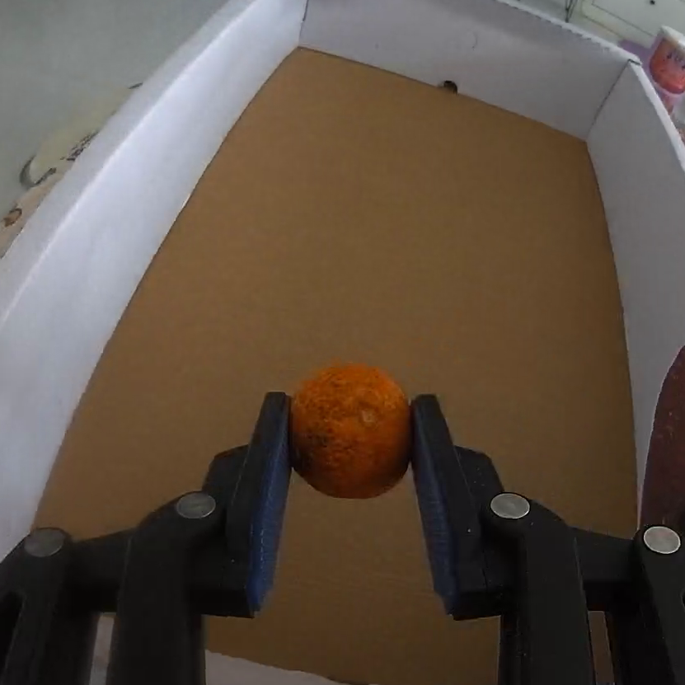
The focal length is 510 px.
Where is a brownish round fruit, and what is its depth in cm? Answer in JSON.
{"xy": [346, 415], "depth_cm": 10.7}
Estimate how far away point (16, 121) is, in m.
1.138
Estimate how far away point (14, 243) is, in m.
0.149
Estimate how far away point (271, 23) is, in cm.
33.0
